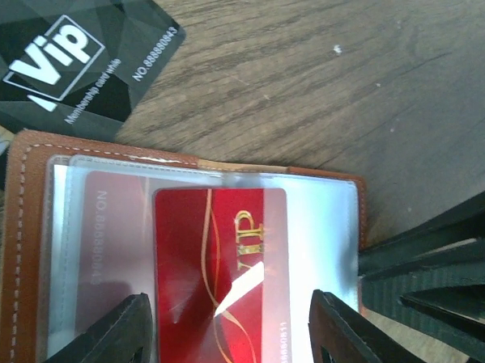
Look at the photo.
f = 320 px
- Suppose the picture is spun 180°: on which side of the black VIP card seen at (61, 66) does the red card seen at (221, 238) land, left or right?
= left
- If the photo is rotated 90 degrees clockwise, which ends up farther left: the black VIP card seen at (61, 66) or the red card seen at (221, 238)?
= the red card
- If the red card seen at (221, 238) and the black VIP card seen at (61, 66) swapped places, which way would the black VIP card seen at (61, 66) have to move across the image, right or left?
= right
